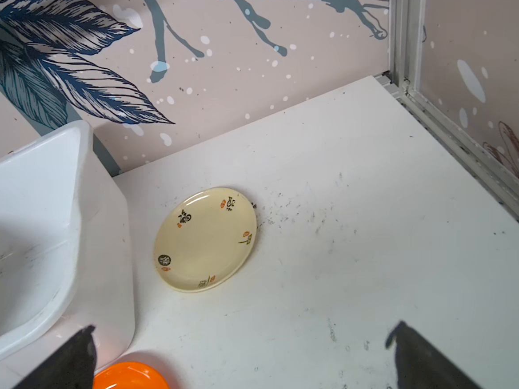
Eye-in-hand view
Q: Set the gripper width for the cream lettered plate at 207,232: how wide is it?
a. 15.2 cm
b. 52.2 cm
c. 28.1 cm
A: a
